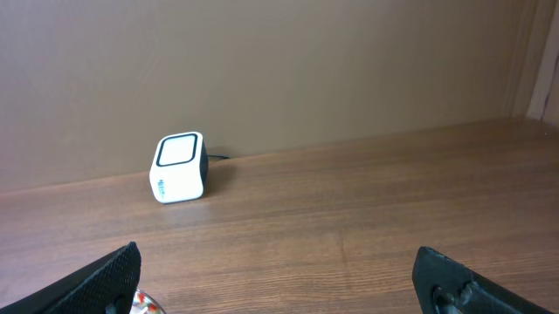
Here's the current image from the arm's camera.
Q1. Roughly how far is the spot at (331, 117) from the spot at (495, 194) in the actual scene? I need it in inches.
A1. Roughly 13 in.

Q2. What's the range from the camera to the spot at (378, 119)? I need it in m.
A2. Roughly 0.61 m.

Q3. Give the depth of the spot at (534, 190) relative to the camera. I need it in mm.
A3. Roughly 391 mm.

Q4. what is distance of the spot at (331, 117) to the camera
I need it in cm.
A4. Roughly 61 cm.

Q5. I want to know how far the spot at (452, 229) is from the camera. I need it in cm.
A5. Roughly 35 cm.

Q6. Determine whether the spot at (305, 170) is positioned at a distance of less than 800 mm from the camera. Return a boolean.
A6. True

